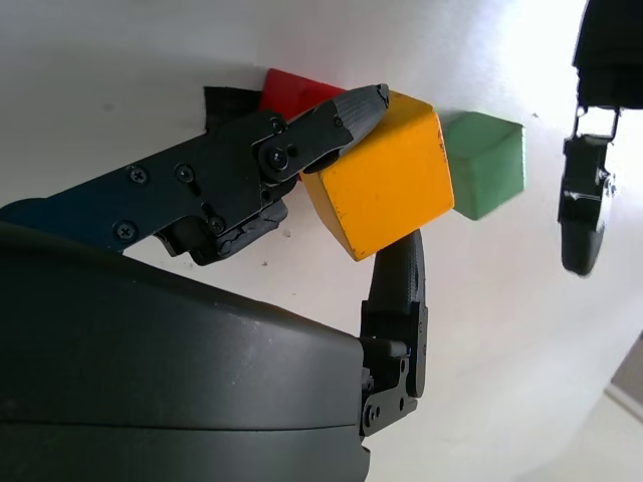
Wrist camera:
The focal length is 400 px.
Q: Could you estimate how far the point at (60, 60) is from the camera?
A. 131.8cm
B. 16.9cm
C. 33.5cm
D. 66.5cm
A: B
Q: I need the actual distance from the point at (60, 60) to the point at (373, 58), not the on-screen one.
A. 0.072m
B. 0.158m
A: B
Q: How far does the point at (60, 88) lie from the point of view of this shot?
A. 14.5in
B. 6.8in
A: B
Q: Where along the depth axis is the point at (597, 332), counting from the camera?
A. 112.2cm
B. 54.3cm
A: B
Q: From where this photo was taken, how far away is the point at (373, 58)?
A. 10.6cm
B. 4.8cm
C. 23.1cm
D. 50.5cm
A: C
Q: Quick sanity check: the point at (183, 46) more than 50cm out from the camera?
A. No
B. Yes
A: A
